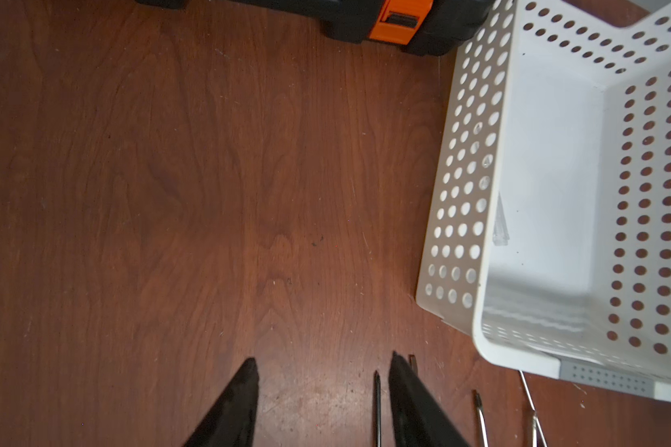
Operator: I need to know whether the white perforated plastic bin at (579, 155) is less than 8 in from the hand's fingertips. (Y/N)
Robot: N
